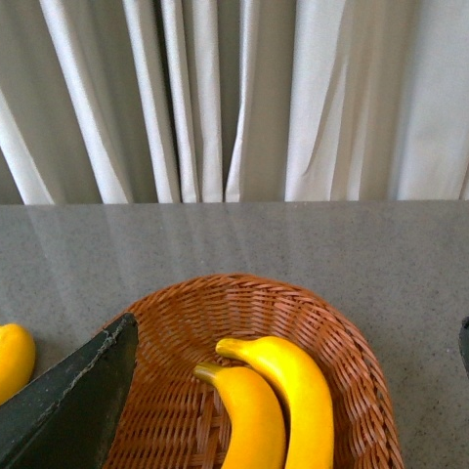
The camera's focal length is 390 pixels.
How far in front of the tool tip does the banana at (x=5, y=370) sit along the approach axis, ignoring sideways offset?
15.5 cm.
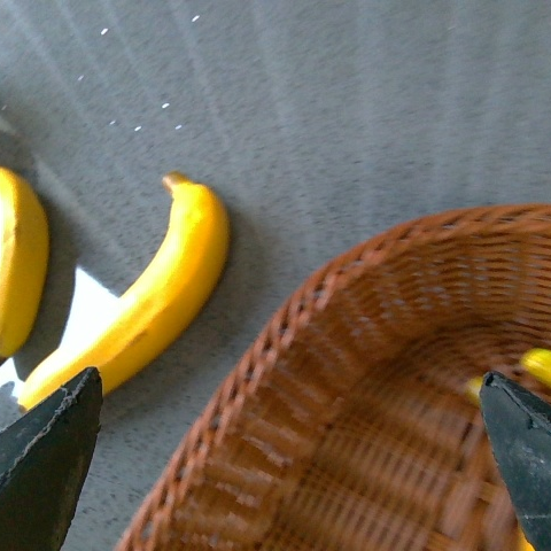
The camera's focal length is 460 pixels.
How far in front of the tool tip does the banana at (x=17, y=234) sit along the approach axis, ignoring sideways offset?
20.0 cm.
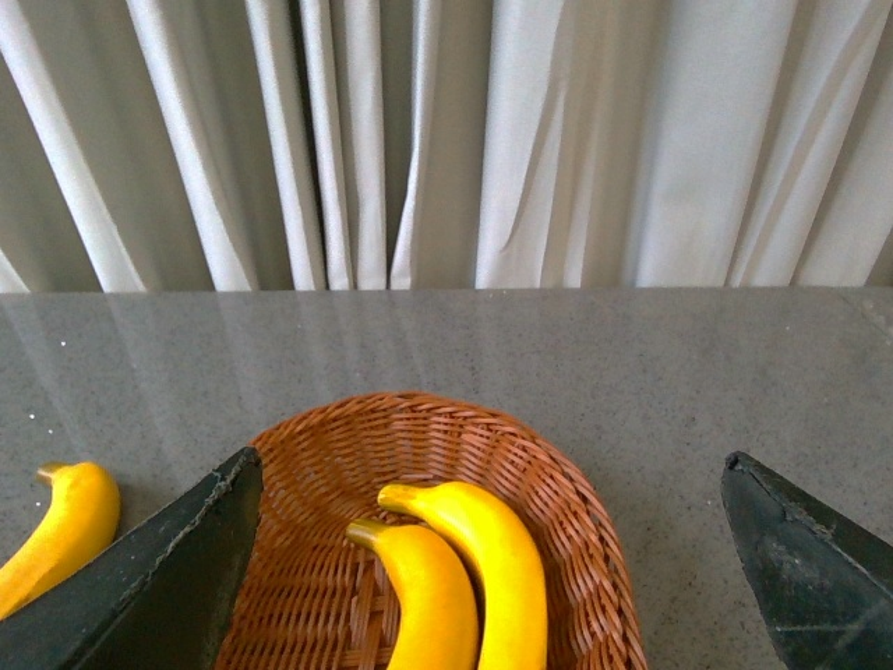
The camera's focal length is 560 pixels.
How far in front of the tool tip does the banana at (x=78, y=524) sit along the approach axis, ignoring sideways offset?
15.9 cm.
